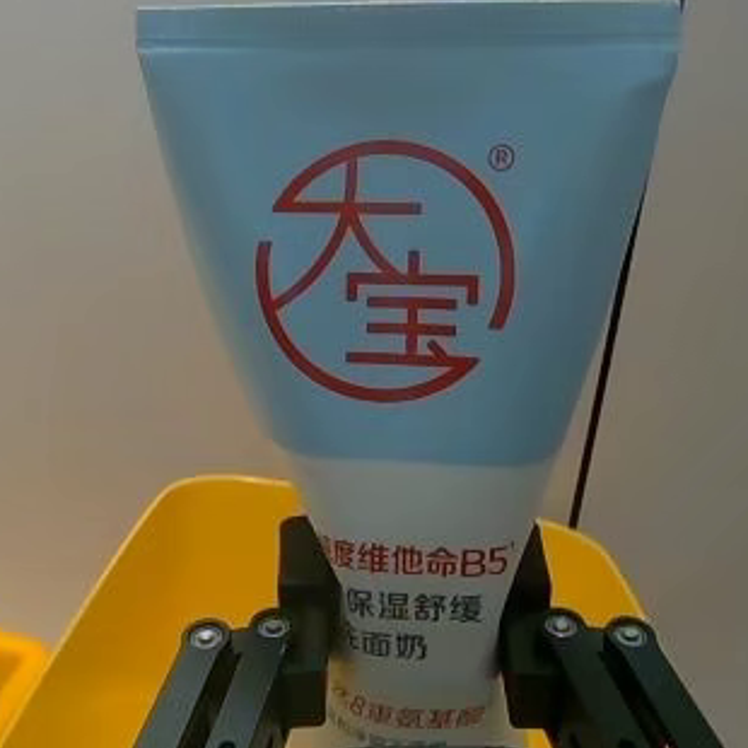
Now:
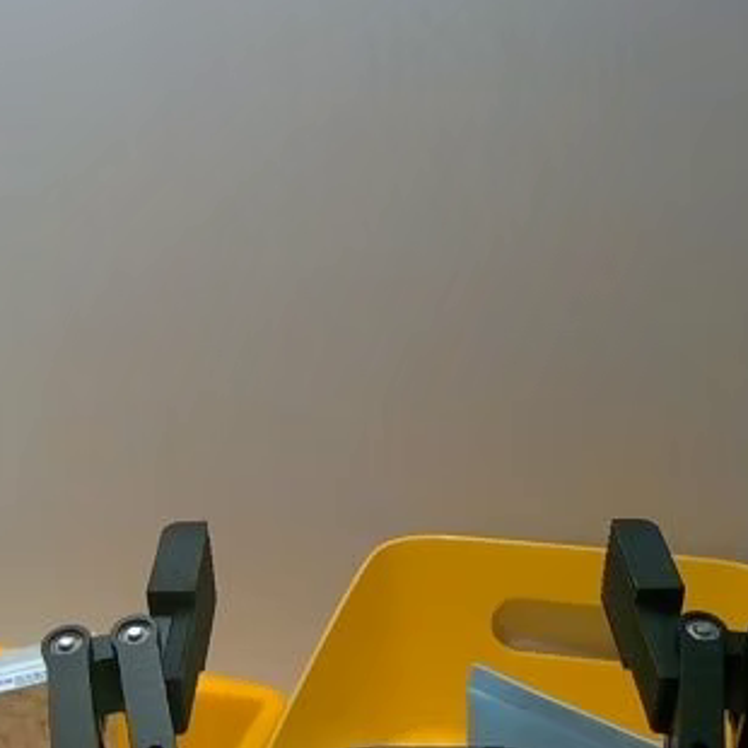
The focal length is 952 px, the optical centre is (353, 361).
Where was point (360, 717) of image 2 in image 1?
[138, 669]
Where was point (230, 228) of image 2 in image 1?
[21, 108]
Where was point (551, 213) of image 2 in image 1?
hidden
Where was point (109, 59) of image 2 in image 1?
out of view
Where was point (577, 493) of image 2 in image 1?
hidden
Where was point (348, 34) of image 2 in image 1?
out of view
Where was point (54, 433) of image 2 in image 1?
out of view
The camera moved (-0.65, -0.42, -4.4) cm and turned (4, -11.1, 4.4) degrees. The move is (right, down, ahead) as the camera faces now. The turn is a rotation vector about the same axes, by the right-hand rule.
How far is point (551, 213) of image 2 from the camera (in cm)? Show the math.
Same point in image 1: hidden, so can't triangulate
Depth by eye ≈ 44.5 cm
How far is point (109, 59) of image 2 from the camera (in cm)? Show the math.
Same point in image 1: out of view, so can't triangulate
Depth by eye ≈ 47.0 cm
